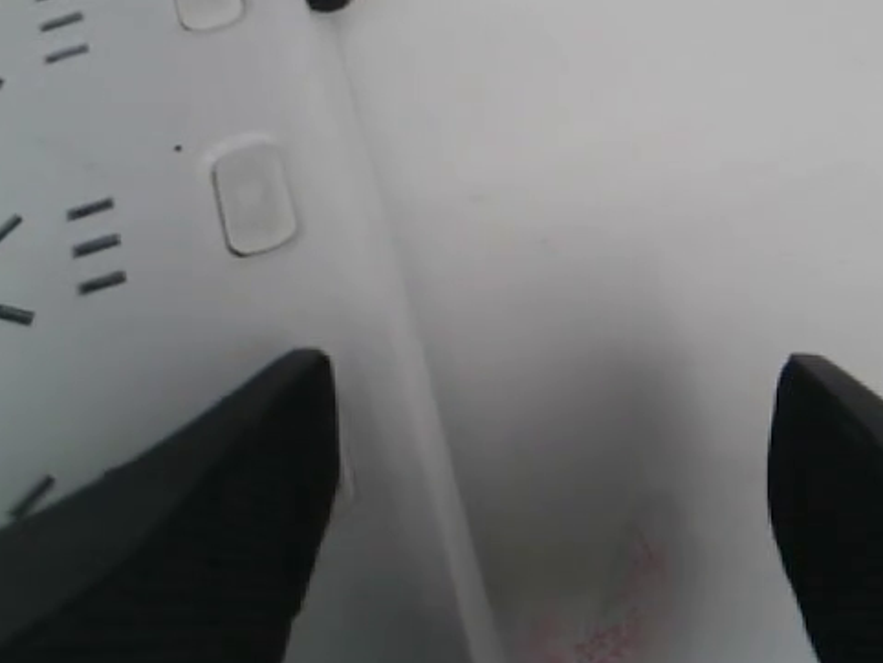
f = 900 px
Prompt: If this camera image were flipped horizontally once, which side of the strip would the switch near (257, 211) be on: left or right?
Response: Left.

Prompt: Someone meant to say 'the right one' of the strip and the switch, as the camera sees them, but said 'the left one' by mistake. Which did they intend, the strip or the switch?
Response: The switch.

